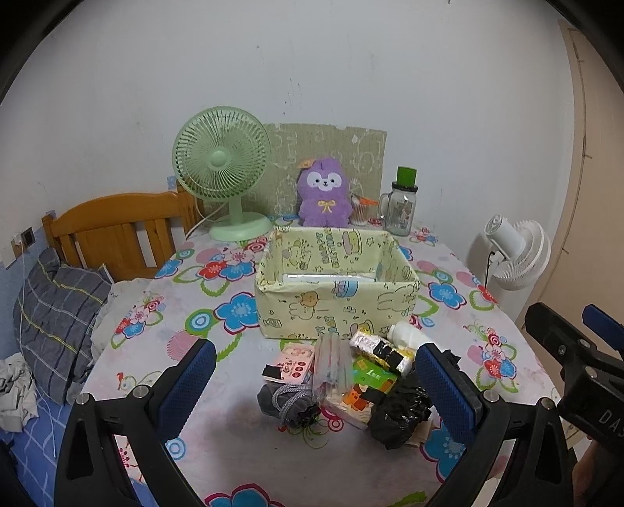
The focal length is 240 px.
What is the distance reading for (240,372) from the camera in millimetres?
270

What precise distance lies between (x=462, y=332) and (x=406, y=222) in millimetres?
369

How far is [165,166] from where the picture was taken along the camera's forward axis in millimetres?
610

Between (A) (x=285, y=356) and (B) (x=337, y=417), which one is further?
(A) (x=285, y=356)

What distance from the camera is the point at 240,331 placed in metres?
0.328

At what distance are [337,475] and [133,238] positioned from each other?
94.0 centimetres

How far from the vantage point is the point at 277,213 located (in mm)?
739

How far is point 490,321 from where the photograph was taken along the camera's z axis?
1.132 ft

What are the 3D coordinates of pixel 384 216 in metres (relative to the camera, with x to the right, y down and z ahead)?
(0.202, -0.161, 0.655)

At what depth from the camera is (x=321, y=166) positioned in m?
0.630

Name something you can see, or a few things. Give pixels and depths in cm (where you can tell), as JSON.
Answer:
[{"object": "pale yellow cartoon-print box", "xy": [335, 308], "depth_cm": 28.6}, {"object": "grey drawstring pouch", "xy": [287, 402], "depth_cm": 20.4}, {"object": "green packet", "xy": [374, 376], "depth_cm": 24.3}, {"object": "white fan", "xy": [515, 250], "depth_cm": 62.7}, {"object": "clear plastic packet", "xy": [332, 363]}, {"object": "pink tissue pack", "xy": [295, 361], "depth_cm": 25.8}]

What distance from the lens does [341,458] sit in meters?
0.183

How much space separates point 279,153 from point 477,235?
0.819m

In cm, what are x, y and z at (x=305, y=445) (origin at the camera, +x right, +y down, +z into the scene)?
(-0.9, 17.3, 19.6)

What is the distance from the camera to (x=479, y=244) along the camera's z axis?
0.836 m

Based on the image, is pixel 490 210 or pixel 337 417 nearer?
pixel 337 417

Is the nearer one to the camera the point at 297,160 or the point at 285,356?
the point at 285,356

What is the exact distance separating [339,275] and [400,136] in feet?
1.689
